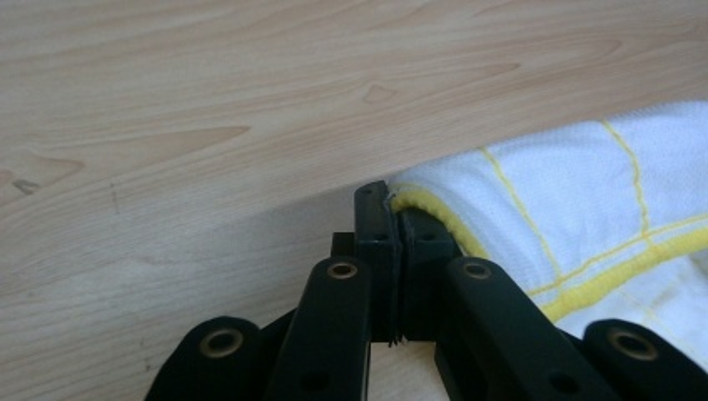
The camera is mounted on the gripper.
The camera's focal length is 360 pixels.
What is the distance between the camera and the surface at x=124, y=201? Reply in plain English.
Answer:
Relative to the camera, the surface at x=124, y=201 sits at a depth of 15.2 cm.
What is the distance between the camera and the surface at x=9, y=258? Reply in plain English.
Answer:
Relative to the camera, the surface at x=9, y=258 sits at a depth of 13.6 cm.
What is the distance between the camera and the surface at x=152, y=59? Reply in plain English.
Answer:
Relative to the camera, the surface at x=152, y=59 sits at a depth of 18.5 cm.
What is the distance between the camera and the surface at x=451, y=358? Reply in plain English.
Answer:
Relative to the camera, the surface at x=451, y=358 sits at a depth of 7.4 cm.
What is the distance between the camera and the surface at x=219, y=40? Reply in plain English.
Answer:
Relative to the camera, the surface at x=219, y=40 sits at a depth of 19.8 cm.
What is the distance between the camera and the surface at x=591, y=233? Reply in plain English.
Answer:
Relative to the camera, the surface at x=591, y=233 sits at a depth of 16.0 cm.
